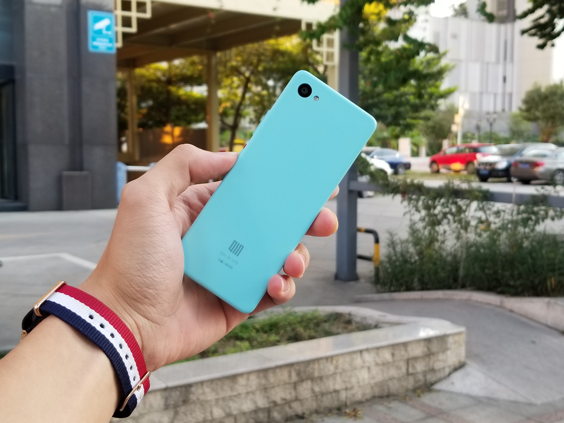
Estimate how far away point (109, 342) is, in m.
0.209
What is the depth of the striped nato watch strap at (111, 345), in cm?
22.2
